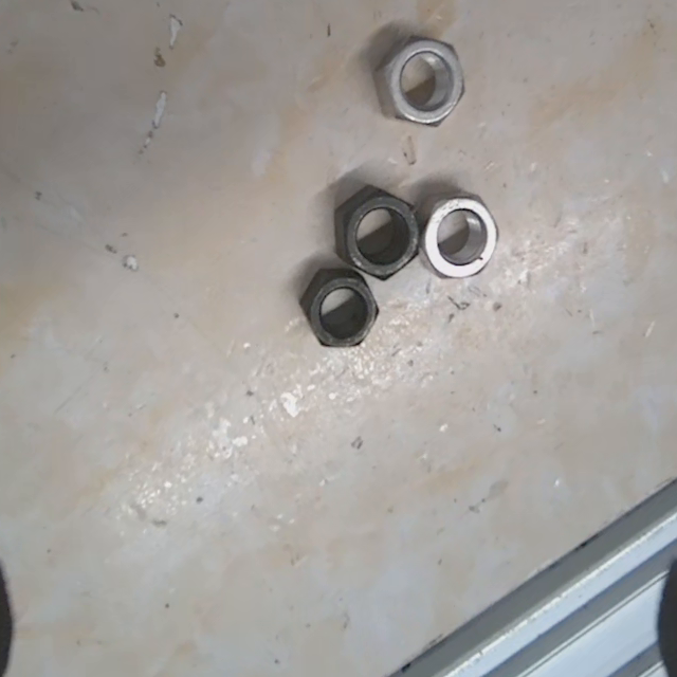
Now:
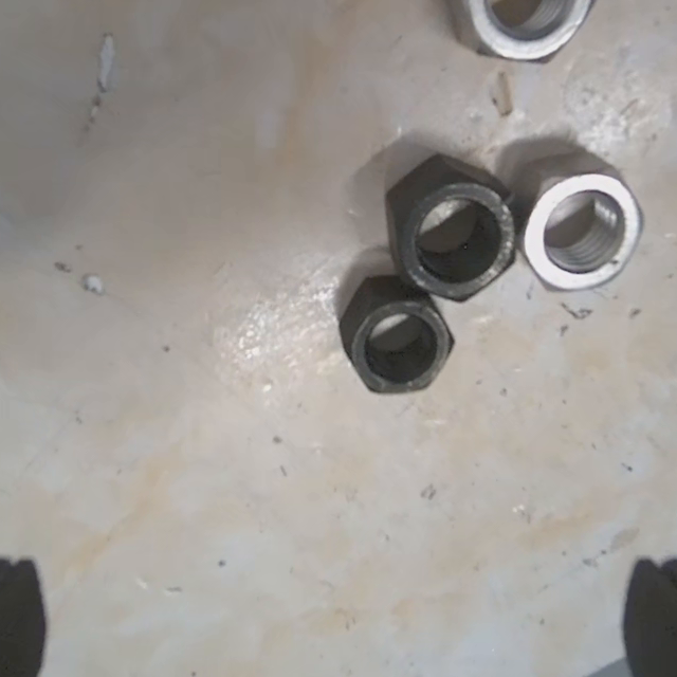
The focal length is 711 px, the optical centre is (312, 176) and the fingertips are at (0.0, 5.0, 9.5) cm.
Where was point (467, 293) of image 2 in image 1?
[387, 273]
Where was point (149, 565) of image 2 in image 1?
[142, 499]
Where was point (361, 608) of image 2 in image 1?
[303, 545]
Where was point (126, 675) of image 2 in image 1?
[112, 605]
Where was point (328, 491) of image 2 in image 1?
[284, 438]
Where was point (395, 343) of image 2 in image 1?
[337, 318]
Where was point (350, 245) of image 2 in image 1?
[310, 246]
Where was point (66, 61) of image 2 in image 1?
[133, 106]
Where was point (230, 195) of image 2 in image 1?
[231, 204]
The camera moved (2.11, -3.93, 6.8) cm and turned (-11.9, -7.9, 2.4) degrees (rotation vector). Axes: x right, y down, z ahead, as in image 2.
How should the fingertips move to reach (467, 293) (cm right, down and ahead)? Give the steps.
Match in image 1: (387, 273)
Lens distortion: small
Without the rotation = (387, 273) rotated by (11.9, 7.9, -2.4) degrees = (489, 120)
Parallax in y = 120 - 293 = -173 px
Pixels from centre = 120 - 176 = -56 px
Depth = (focal length * move down - pixels from centre * move ahead) / parallax = (711 * (-3.93) - (-56) * 6.8) / (-173) = (-2794.23 - (-380.8)) / (-173) = -2413.43 / (-173) = 14.0 cm
Right of the camera ≈ 3.0 cm
Down from the camera ≈ 2.1 cm
From the fingertips = (right, down, depth) - fingertips = (3.0, 2.1, 14.0) - (0.0, 5.0, 9.5) = (3.0, -2.9, 4.5) cm
Between the fingers? no
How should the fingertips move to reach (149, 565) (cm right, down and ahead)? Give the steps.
Match in image 1: (142, 499)
Lens distortion: small
Without the rotation = (142, 499) rotated by (11.9, 7.9, -2.4) degrees = (261, 333)
Parallax in y = 333 - 565 = -232 px
Pixels from centre = 333 - 176 = 157 px
Depth = (focal length * move down - pixels from centre * move ahead) / parallax = (711 * (-3.93) - 157 * 6.8) / (-232) = (-2794.23 - 1067.6) / (-232) = -3861.83 / (-232) = 16.6 cm
Right of the camera ≈ -3.8 cm
Down from the camera ≈ 8.5 cm
From the fingertips = (right, down, depth) - fingertips = (-3.8, 8.5, 16.6) - (0.0, 5.0, 9.5) = (-3.8, 3.5, 7.1) cm
Between the fingers? no
